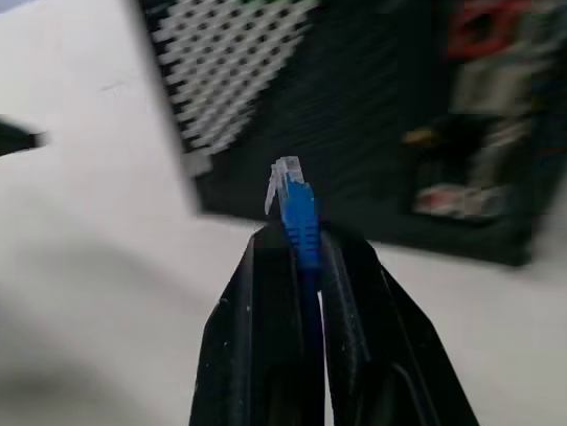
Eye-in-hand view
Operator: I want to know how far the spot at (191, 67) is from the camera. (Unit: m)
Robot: Along the camera's viewing axis, the spot at (191, 67) is 0.194 m out.
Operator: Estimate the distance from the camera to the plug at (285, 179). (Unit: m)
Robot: In camera coordinates, the plug at (285, 179) has a depth of 0.100 m.
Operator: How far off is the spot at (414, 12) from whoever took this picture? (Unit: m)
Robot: Measured from the camera, the spot at (414, 12) is 0.151 m away.
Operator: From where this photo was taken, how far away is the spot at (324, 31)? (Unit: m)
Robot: The range from the camera to the spot at (324, 31) is 0.166 m.
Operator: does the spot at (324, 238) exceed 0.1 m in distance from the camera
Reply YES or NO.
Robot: NO
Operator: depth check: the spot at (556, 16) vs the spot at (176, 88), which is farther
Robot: When the spot at (556, 16) and the spot at (176, 88) are compared by camera distance, the farther is the spot at (176, 88).
